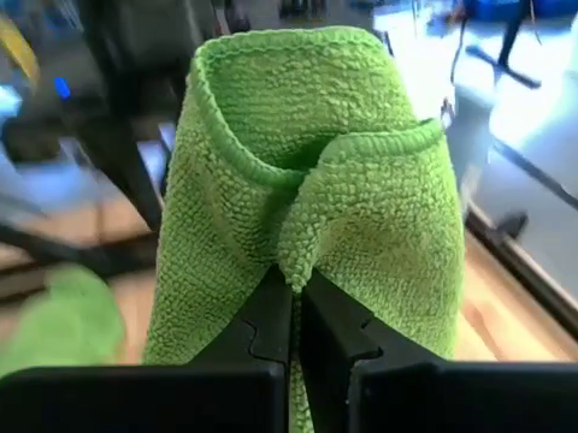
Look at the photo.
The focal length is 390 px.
I need to know which is nearer the camera, the point at column 336, row 344 or the bright green microfiber towel @ column 313, row 191.
A: the point at column 336, row 344
B: the bright green microfiber towel @ column 313, row 191
=> A
Looking from the camera, how much further away is the point at column 3, row 256 than the point at column 284, row 316?
A: 6 centimetres
B: 46 centimetres
C: 23 centimetres
D: 11 centimetres
=> B
From the viewpoint of this shot, is the point at column 520, row 154 under 540 centimetres away?
A: Yes
B: No
=> A
The point at column 561, row 302 vs the point at column 287, row 291: how much deeper into the scene is the first?
A: 40 centimetres
B: 23 centimetres
=> A
Depth to the point at column 470, row 312, please.
A: 50 centimetres
B: 35 centimetres
=> A
